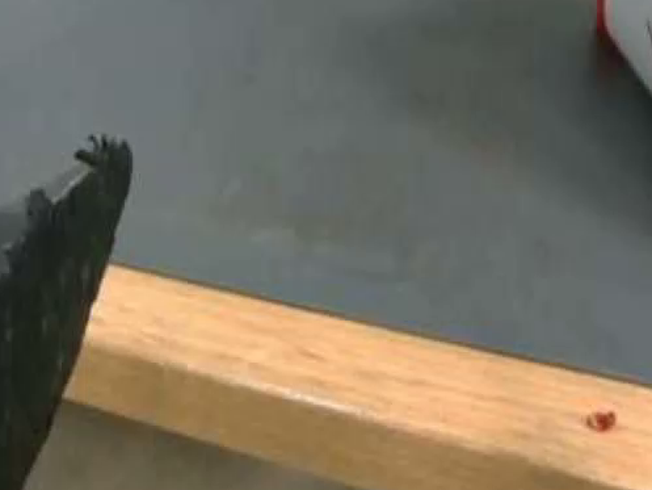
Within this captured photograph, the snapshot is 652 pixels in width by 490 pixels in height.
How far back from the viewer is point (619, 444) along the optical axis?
0.650 ft

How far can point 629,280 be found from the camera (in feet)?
0.802

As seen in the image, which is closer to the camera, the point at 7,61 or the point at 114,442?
the point at 7,61

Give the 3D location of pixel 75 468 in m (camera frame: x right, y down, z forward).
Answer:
(-0.472, 0.312, 1.256)

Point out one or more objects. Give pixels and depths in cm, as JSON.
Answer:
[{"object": "tiny red crumb", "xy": [602, 419], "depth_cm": 20.5}]

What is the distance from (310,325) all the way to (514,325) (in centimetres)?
7.3

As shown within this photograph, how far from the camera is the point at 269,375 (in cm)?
21.9

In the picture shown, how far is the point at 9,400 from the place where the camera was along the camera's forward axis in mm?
88

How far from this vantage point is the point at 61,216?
0.333ft

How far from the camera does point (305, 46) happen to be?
1.370 feet

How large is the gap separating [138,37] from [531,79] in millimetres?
260

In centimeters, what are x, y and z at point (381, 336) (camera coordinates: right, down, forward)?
(1.9, 2.4, 22.7)

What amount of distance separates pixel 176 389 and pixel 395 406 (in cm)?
7.6

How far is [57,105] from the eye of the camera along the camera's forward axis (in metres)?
0.354

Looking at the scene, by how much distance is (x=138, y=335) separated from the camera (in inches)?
9.04

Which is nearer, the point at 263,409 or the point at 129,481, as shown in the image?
the point at 263,409

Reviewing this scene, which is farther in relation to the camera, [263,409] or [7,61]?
[7,61]

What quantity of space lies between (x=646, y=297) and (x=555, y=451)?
0.072 m
